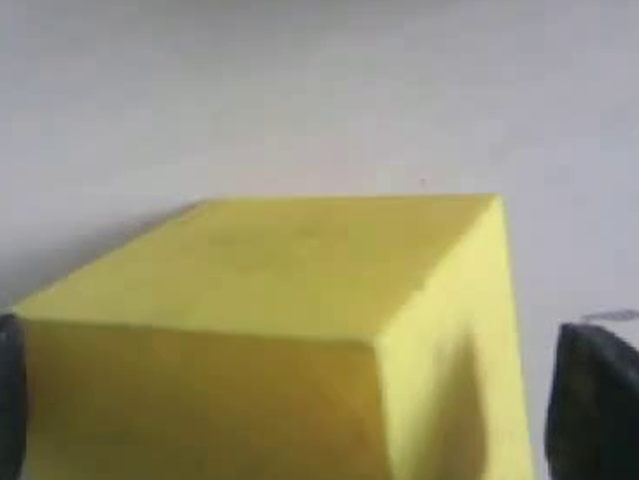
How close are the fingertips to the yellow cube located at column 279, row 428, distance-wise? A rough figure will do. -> 2 cm
